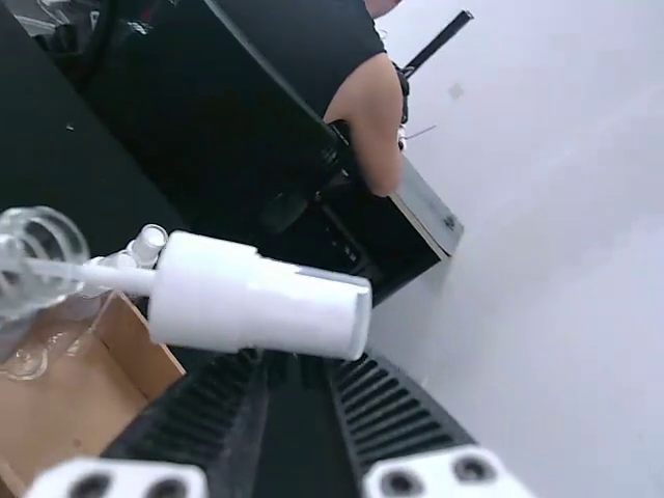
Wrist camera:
[INFO] depth at point 77,328: 40 cm
[INFO] point 546,361 distance from viewpoint: 92 cm
[INFO] nearer to lens (point 493,209 / point 22,108): point 22,108
